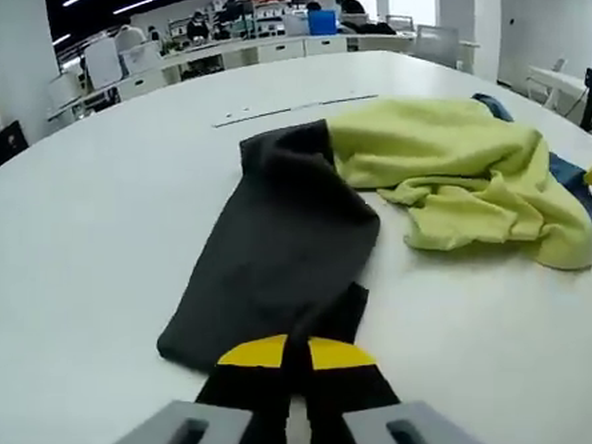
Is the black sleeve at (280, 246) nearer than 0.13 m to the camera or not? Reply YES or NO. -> NO.
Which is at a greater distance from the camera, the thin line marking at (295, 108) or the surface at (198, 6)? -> Of the thin line marking at (295, 108) and the surface at (198, 6), the camera is farther from the surface at (198, 6).
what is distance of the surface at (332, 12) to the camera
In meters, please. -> Looking through the camera, the surface at (332, 12) is about 2.015 m away.
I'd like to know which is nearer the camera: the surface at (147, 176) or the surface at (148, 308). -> Comparing the surface at (147, 176) with the surface at (148, 308), the nearer to the camera is the surface at (148, 308).
